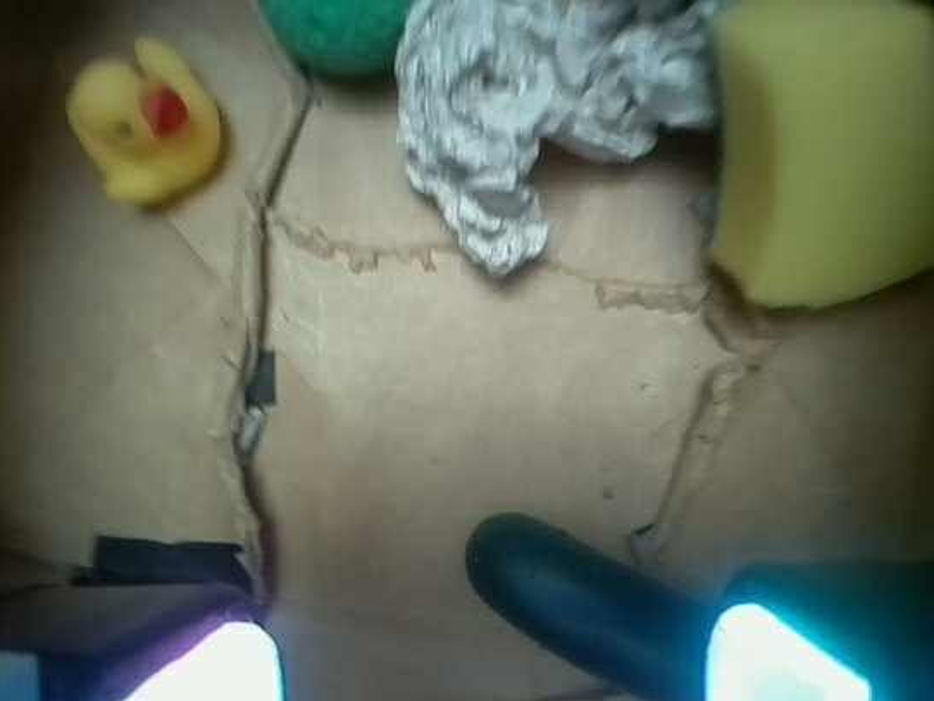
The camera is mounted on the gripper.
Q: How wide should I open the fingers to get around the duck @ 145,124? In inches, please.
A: Roughly 1.2 in.
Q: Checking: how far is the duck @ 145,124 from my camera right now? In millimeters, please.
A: Approximately 108 mm.
